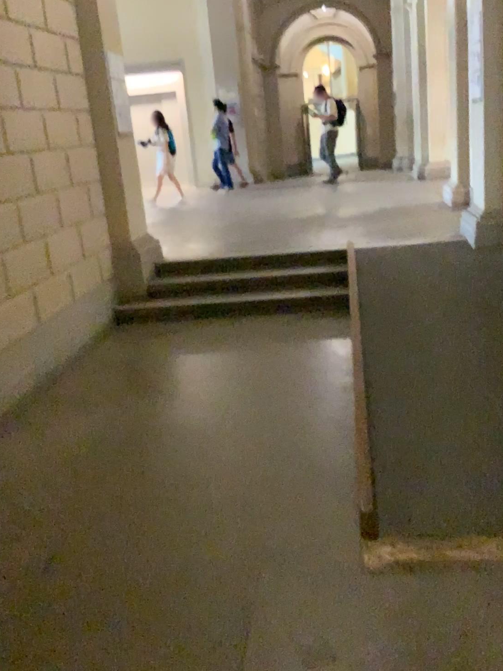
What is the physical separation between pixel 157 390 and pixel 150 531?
1705 millimetres

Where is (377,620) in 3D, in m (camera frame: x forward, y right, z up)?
(2.27, 0.39, -0.88)

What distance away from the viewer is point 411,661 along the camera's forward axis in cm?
209

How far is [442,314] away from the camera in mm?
4720

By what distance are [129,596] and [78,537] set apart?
0.51 metres

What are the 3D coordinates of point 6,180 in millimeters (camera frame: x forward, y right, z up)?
(4561, -1506, 952)

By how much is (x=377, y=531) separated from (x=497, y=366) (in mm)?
1570

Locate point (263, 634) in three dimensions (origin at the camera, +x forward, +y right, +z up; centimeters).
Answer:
(227, 4, -92)

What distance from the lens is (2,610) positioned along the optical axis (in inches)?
100

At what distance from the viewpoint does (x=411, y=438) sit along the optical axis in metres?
3.31

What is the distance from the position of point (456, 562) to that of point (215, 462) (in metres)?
1.33

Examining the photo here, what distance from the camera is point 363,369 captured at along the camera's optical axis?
3.99m

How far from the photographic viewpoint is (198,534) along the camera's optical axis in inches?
113

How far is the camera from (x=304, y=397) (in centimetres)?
421

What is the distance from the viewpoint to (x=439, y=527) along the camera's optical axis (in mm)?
2686

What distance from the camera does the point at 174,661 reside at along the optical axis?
86.4 inches
